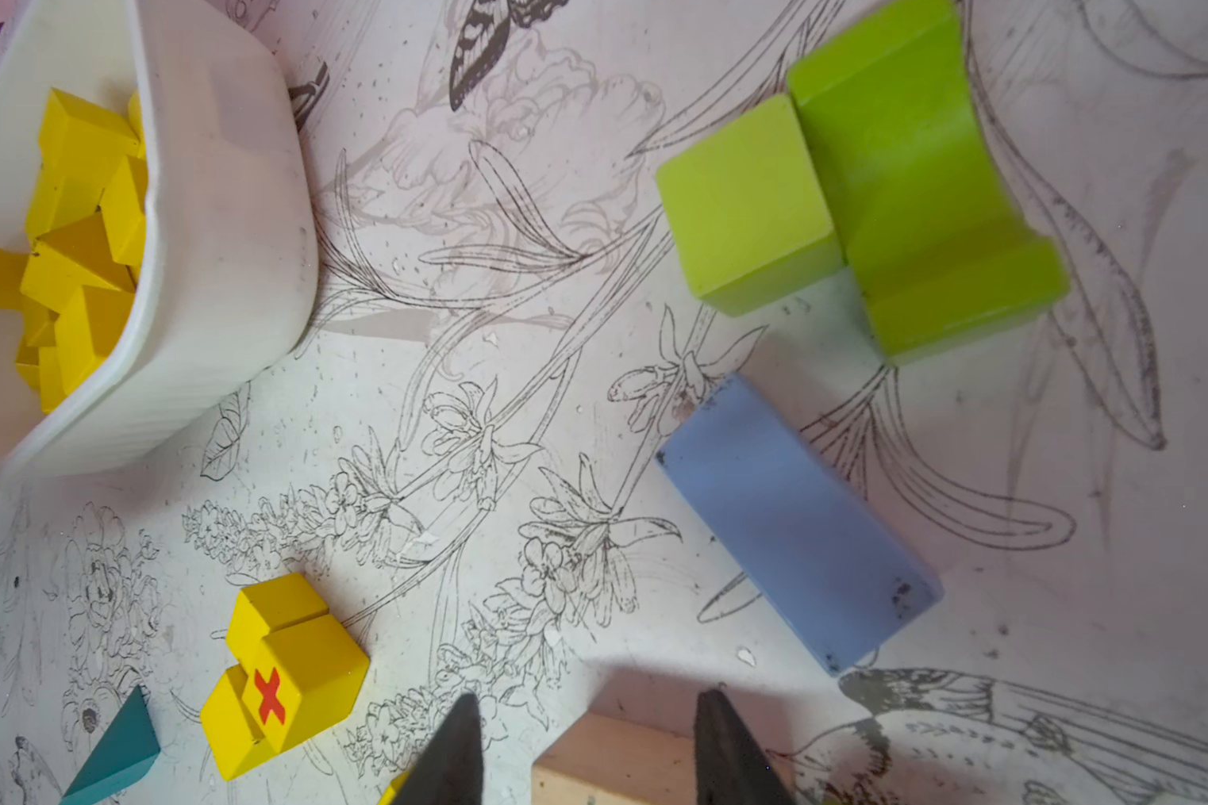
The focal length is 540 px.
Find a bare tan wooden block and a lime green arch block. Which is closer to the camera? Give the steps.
Bare tan wooden block: at (613, 781), depth ≈ 13.0 cm
Lime green arch block: at (957, 273), depth ≈ 9.3 cm
Compare the depths: 9.3 < 13.0
Closer to the camera: lime green arch block
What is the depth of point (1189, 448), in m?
0.10
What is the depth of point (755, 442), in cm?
12.3
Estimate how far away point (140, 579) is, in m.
0.31
